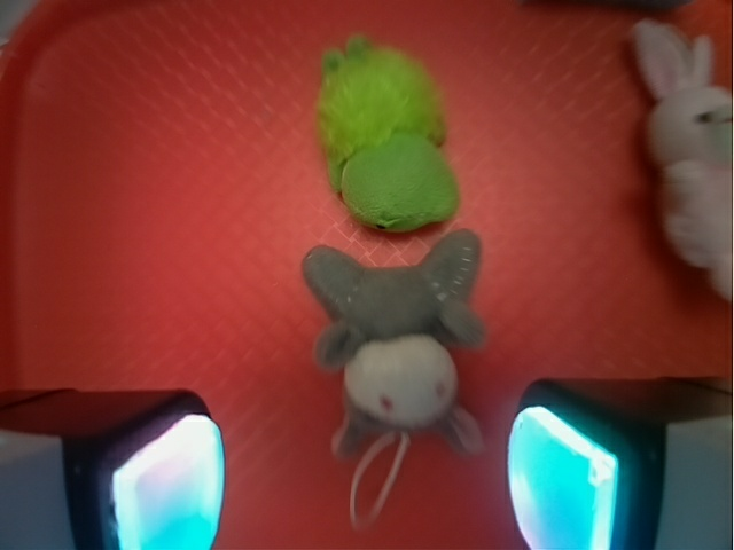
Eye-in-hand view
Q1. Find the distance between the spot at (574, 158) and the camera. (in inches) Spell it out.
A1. six inches

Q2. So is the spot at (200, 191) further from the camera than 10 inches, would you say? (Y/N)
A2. N

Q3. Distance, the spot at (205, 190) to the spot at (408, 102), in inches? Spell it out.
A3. four inches

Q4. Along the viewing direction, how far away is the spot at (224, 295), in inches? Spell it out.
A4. six inches

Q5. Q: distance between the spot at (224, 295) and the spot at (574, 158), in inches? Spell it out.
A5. six inches

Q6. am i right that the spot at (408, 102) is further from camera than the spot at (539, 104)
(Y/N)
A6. N

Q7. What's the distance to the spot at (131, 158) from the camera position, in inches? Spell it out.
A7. six inches

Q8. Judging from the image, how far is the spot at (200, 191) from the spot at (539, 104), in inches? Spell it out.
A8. six inches

